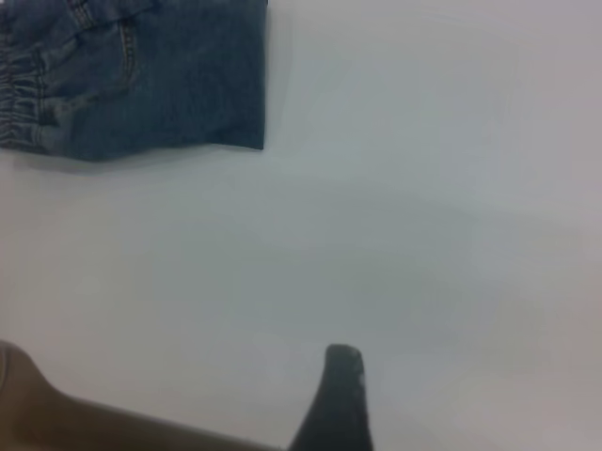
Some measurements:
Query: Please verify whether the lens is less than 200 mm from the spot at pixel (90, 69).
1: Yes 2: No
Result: 2
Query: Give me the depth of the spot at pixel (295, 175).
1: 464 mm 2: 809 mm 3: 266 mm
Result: 1
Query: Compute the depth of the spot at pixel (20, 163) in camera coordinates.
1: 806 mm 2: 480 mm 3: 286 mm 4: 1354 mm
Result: 2
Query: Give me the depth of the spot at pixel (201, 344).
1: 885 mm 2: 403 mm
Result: 2
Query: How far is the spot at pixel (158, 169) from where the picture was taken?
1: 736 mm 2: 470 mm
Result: 2
